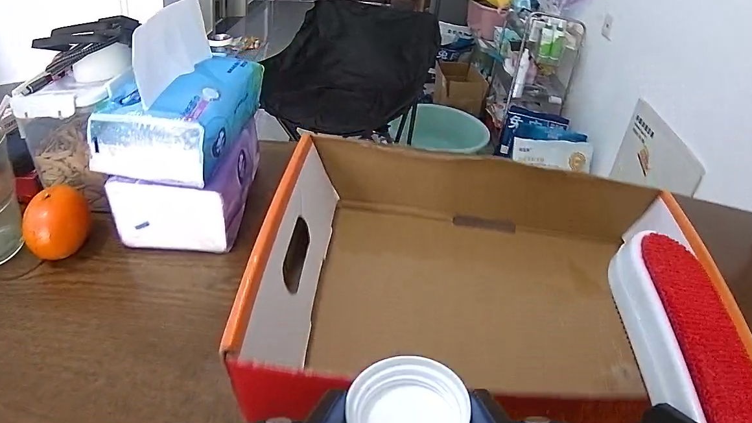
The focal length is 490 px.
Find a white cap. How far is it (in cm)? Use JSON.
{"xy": [406, 410], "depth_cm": 13.2}
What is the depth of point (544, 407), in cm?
23.1
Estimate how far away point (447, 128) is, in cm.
187.3
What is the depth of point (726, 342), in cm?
16.4
